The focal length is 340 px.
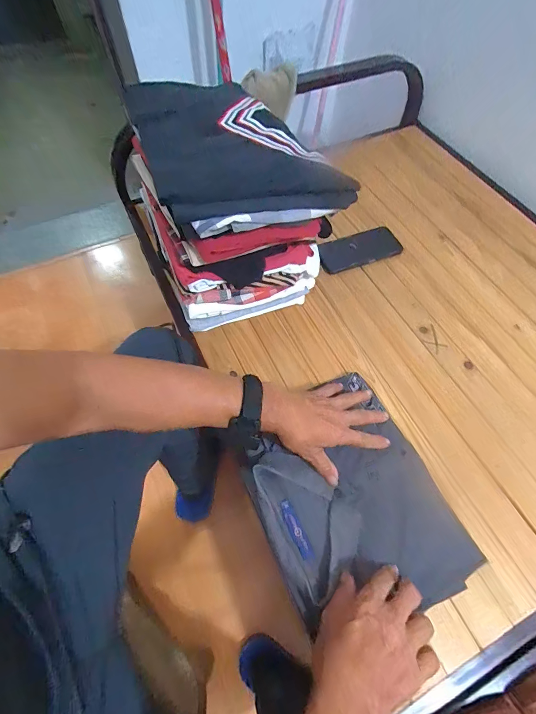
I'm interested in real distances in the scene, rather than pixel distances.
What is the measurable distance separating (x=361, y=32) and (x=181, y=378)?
1354 millimetres

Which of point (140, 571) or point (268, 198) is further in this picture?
point (140, 571)

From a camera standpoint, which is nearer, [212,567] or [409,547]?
[409,547]

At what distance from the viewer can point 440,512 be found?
0.438 meters

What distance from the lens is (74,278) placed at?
1.125 m

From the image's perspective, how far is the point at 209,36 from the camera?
39.47 inches

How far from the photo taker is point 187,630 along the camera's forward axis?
2.282 ft

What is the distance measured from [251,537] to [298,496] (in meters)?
0.491

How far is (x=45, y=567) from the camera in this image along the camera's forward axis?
0.374 meters

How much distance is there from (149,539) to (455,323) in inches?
30.88

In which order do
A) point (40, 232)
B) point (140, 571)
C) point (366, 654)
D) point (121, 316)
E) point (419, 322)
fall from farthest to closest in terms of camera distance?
point (40, 232), point (121, 316), point (140, 571), point (419, 322), point (366, 654)

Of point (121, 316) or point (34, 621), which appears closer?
point (34, 621)

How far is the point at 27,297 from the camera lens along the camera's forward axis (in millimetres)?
1099

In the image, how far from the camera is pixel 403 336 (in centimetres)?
58.9

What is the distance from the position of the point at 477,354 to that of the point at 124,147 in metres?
0.757

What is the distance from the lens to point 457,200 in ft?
2.518

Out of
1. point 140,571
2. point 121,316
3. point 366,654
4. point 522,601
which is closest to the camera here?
point 366,654

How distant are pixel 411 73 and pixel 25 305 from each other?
1.283m

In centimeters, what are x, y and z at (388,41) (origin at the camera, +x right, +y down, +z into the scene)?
(41.5, -108.8, 116.5)

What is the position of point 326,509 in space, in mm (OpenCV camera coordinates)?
(77, 200, 442)

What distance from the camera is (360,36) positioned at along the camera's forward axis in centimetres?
109.7

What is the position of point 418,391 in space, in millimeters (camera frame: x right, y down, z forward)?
(240, 55, 542)

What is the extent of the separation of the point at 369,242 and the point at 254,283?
0.284 meters
